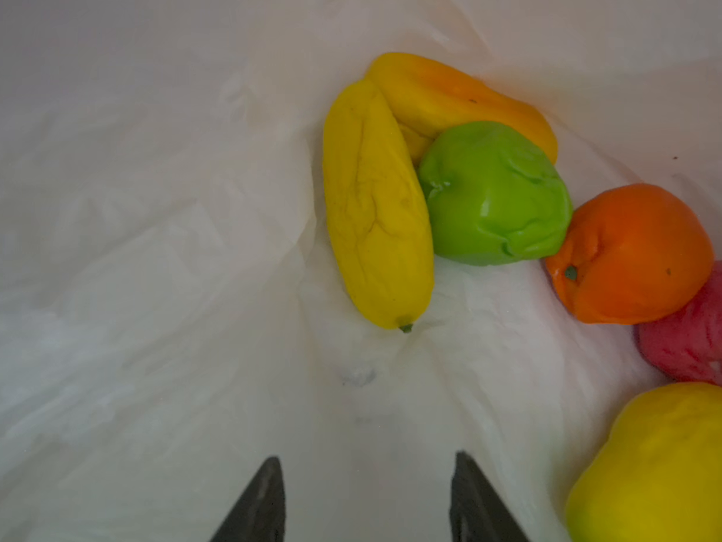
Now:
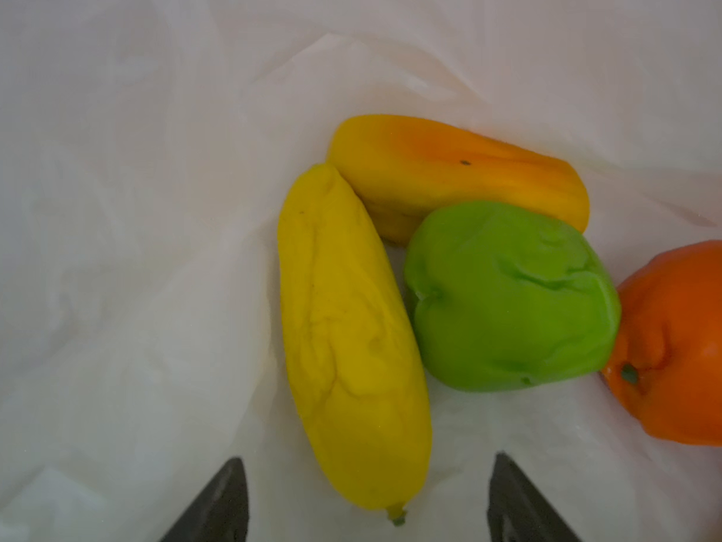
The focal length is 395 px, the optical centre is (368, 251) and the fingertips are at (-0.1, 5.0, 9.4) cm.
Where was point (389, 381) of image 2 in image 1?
[413, 227]
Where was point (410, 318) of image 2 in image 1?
[425, 198]
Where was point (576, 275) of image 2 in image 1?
[547, 179]
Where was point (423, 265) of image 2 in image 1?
[439, 162]
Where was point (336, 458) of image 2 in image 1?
[368, 278]
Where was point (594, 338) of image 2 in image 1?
[553, 223]
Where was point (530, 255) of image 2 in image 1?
[519, 158]
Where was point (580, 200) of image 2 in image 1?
[551, 143]
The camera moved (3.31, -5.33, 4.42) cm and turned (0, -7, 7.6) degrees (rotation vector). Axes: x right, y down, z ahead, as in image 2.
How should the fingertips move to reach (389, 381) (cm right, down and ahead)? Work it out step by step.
Match in image 1: (413, 227)
Lens distortion: small
Without the rotation = (413, 227) rotated by (0, 7, -7.6) degrees = (459, 217)
Shift in y = 217 − 381 = -164 px
Pixels from centre = 217 − 251 = -34 px
Depth = (focal length × move down − pixels from centre × move ahead) ÷ shift = (395 × (-5.33) − (-34) × 4.42) ÷ (-164) = (-2105.35 − (-150.28)) ÷ (-164) = -1955.07 ÷ (-164) = 11.9 cm
Right of the camera ≈ 0.7 cm
Down from the camera ≈ 3.7 cm
From the fingertips = (right, down, depth) − fingertips = (0.7, 3.7, 11.9) − (-0.1, 5.0, 9.4) = (0.8, -1.3, 2.5) cm
Is that point where the fingertips would close? no
